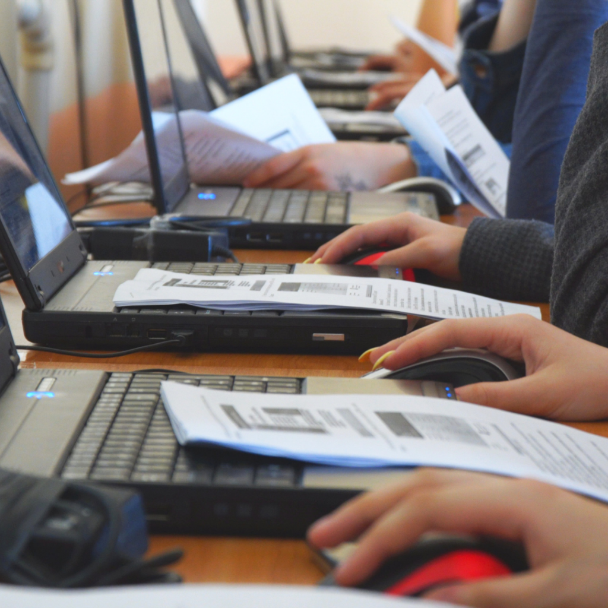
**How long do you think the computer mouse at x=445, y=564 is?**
3.5 in.

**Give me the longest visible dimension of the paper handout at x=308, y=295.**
11.5 in.

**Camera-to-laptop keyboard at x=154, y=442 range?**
24.4 in.

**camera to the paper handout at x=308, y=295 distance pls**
32.4 in.

